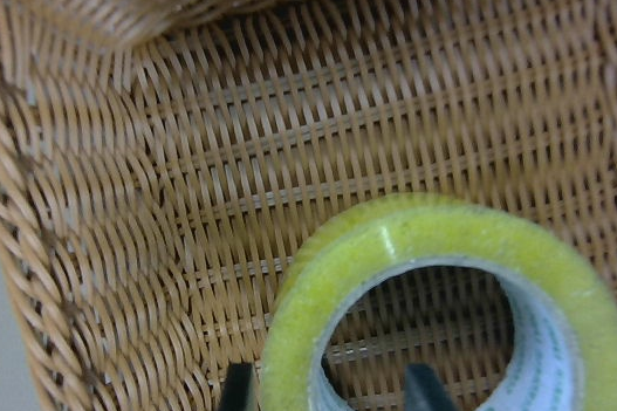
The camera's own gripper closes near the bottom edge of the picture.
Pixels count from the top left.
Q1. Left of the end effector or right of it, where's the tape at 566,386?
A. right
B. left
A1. A.

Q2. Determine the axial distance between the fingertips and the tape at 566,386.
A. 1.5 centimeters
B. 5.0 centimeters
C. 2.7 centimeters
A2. C.

